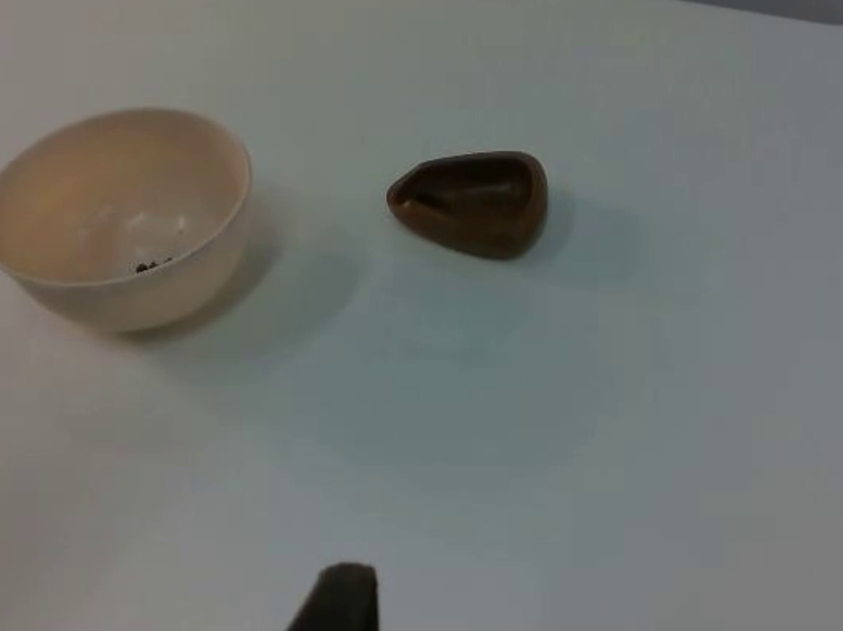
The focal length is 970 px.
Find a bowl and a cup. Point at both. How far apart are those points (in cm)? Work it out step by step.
Bowl: at (120, 218), depth ≈ 58.9 cm
Cup: at (471, 202), depth ≈ 57.6 cm
Gap across the image ≈ 21.2 cm
Depth gap = 58.9 − 57.6 = 1.3 cm
Straight-line distance = √(gap across the image² + depth gap²) = √(21.2² + 1.3²) = 21.2 cm
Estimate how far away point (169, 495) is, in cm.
47.4
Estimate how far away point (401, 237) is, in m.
0.581
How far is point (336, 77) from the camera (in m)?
0.698
